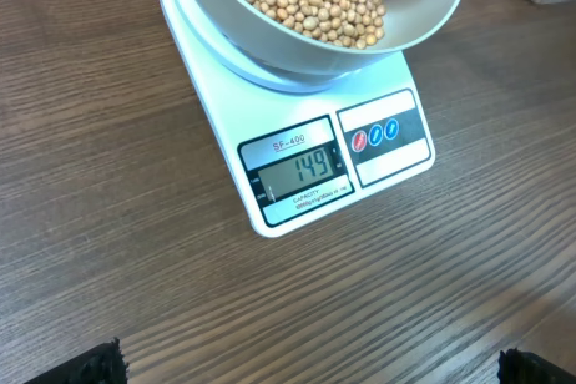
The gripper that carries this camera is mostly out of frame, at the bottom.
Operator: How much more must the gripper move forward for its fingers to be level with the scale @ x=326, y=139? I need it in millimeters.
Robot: 195 mm.
